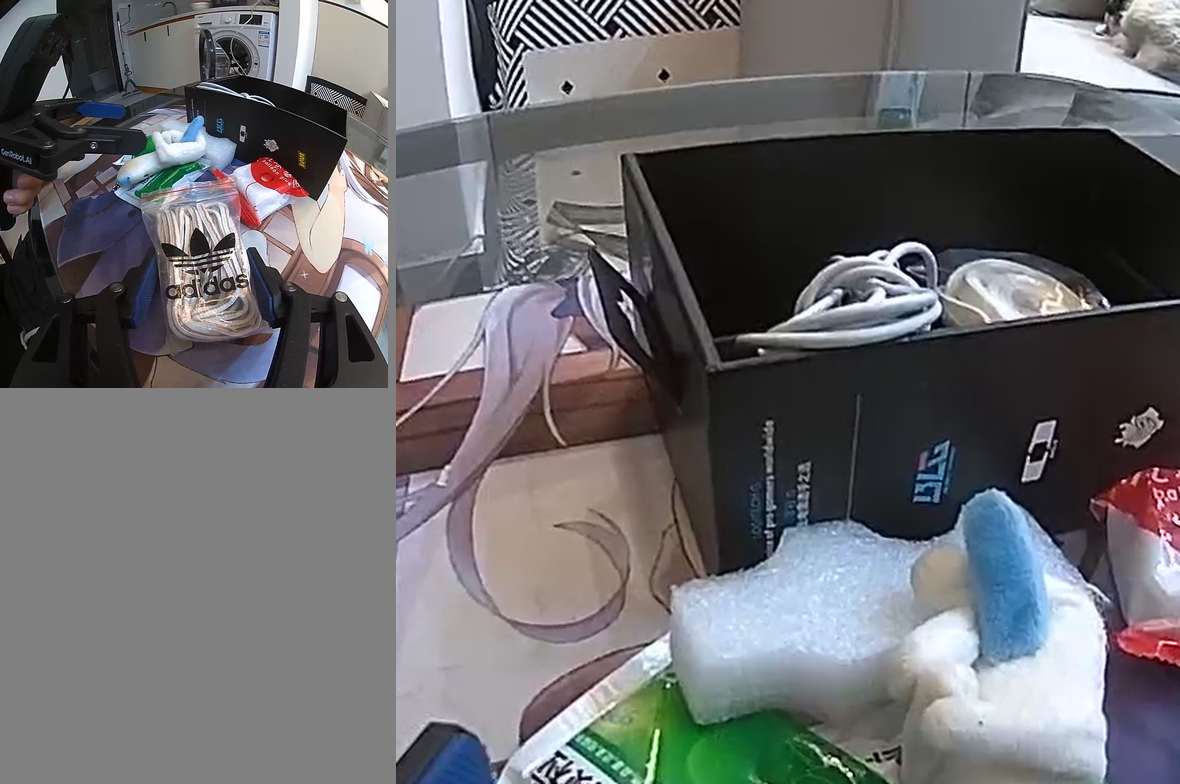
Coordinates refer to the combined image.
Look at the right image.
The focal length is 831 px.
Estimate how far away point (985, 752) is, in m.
0.13
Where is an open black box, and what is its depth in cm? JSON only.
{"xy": [984, 402], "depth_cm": 17.9}
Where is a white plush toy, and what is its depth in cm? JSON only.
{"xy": [1011, 740], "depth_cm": 13.1}
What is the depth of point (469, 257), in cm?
33.6
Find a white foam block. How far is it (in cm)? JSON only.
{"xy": [781, 632], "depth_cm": 15.8}
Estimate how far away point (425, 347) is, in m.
0.28
